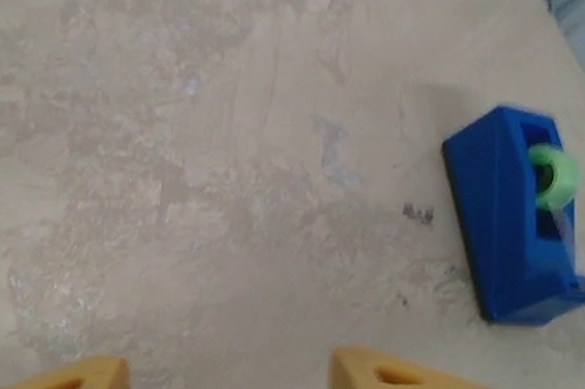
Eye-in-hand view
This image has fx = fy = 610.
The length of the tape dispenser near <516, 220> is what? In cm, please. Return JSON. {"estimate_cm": 15.9}
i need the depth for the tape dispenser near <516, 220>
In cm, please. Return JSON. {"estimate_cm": 43.2}
